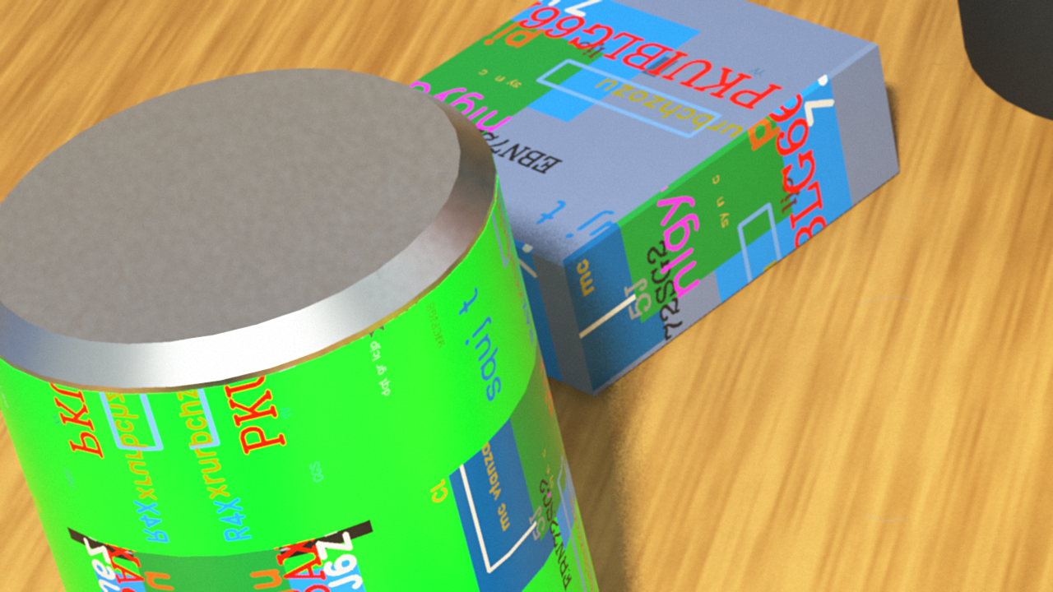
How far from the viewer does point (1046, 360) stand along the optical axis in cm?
57.6

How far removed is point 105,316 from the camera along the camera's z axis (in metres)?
0.439

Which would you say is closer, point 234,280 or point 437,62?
point 234,280

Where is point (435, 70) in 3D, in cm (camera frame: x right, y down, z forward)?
(-1.7, -4.2, 63.9)

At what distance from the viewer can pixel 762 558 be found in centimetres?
54.8

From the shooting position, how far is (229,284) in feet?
1.442

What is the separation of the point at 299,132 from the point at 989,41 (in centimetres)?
21.2

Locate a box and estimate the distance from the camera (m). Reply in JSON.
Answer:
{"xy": [663, 159], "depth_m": 0.597}

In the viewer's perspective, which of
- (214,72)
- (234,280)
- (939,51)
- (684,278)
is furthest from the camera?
(214,72)

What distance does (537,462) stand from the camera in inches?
18.39

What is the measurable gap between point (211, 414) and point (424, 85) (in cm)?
21.2

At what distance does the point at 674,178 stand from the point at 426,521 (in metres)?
0.155

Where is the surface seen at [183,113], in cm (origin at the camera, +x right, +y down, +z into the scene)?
(-4.8, -2.6, 47.9)

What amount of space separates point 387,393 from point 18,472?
0.616ft

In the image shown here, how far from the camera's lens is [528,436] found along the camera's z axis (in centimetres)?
46.4

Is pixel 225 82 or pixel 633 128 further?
pixel 633 128

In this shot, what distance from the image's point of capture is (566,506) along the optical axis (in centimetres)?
47.9

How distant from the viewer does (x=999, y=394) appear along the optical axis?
0.571 m
